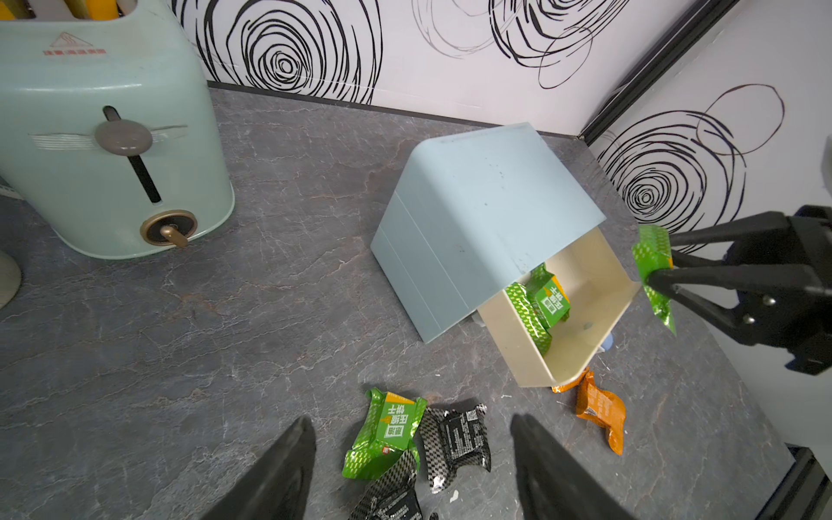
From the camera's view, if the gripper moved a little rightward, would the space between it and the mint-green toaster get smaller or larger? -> Larger.
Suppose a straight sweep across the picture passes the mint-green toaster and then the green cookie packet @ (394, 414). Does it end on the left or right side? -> Right.
